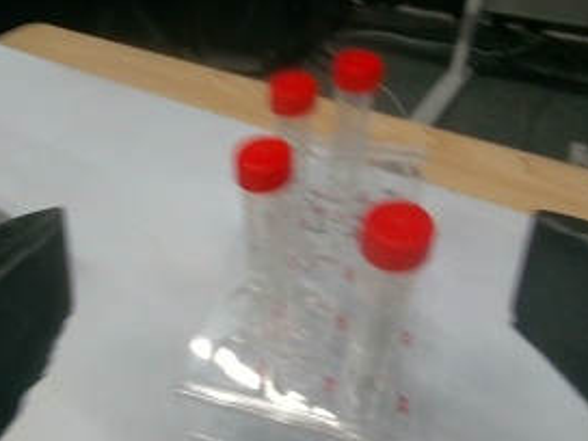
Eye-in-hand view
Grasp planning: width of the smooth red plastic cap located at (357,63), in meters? 0.021
